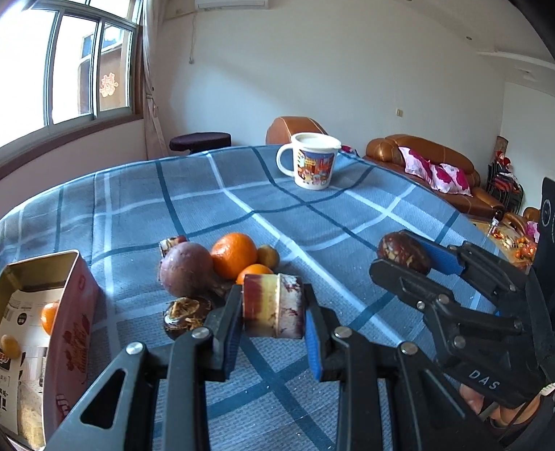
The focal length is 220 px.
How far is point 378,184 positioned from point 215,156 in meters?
0.325

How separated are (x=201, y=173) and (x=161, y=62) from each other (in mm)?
2447

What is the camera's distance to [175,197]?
334 mm

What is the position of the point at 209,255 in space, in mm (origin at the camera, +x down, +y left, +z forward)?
(26, 59, 183)

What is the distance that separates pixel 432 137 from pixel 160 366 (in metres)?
3.488

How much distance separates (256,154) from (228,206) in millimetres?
170

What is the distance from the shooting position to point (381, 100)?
2149 mm

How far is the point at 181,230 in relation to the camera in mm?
277

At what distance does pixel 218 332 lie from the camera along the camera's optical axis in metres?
0.075

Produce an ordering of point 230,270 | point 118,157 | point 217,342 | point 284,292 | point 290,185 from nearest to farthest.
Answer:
point 217,342 → point 284,292 → point 230,270 → point 290,185 → point 118,157

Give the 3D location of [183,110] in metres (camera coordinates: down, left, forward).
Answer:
(-1.290, 1.032, 2.073)

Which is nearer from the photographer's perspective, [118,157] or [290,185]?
[290,185]

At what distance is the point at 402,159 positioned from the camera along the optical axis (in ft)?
6.716

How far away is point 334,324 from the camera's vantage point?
0.272 feet

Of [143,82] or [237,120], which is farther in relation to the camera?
[237,120]

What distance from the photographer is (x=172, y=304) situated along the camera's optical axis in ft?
0.496

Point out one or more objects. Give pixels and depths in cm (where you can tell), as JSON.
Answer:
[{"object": "plaid tablecloth", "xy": [315, 218], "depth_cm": 33.0}, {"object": "small yellow fruit", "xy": [9, 343]}]

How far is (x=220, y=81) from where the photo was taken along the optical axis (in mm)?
1957
